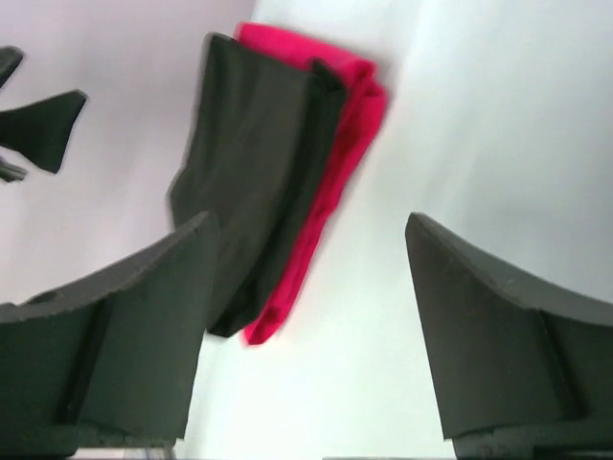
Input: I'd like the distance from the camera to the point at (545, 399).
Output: Approx. 6.6 cm.
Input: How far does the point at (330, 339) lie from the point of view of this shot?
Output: Approx. 26.7 cm.
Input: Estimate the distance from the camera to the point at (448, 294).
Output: Approx. 10.7 cm.
